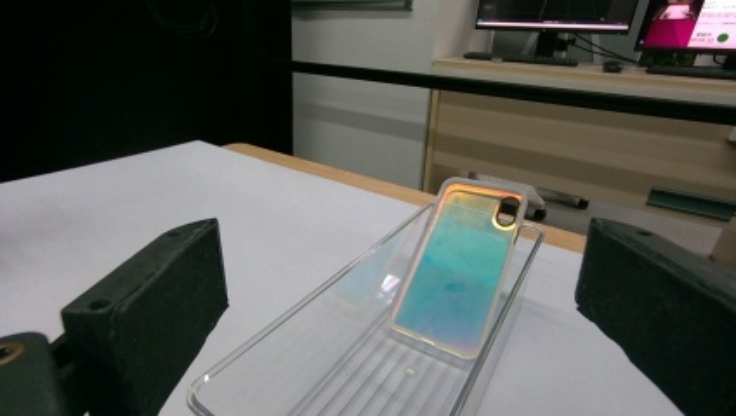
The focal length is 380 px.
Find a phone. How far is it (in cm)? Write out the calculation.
Position in the image: (448, 297)
Endpoints: (419, 246), (500, 277)
Span in the image = sqrt((500 - 419)^2 + (277 - 246)^2) = 87 px
Actual span: about 6.7 cm
Distance from the camera = focal length * actual span / span in the image = 380 * 6.7 / 87 = 29.3 cm
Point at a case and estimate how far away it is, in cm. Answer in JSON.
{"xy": [328, 363], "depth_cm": 25.2}
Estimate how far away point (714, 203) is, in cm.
113.7
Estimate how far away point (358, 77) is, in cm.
131.1
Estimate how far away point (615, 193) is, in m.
1.28
